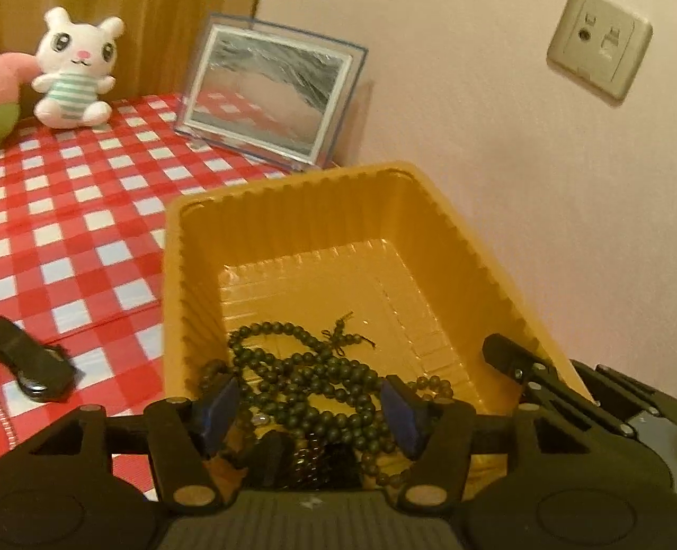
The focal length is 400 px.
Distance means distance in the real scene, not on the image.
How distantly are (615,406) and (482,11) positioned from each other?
14.52 inches

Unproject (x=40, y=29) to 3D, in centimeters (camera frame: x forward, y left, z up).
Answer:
(35.6, 41.1, 35.5)

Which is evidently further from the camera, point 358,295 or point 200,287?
point 358,295

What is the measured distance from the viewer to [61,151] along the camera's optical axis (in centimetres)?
38.8

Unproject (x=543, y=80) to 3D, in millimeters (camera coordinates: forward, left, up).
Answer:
(302, -193, 182)

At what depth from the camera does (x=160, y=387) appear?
22.6cm

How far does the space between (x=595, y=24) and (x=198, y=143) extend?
18.59 inches

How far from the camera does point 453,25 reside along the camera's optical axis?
35.0 centimetres

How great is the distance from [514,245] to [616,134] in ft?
0.516

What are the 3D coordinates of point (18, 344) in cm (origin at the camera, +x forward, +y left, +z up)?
(18.3, 19.6, -4.2)

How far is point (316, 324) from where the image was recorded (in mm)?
287

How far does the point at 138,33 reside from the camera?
1.553 ft

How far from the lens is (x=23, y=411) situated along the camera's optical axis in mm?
176

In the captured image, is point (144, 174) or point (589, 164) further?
point (144, 174)

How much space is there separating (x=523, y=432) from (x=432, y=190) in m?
0.247

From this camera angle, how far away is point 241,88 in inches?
17.13

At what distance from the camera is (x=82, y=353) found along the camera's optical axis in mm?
223

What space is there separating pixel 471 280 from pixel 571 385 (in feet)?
0.341

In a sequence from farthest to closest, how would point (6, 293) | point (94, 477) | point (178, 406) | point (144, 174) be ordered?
point (144, 174) → point (6, 293) → point (178, 406) → point (94, 477)

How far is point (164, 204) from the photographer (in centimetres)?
36.5

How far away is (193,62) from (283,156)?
17.6 centimetres

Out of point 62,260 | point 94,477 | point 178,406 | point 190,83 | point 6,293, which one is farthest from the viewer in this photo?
point 190,83
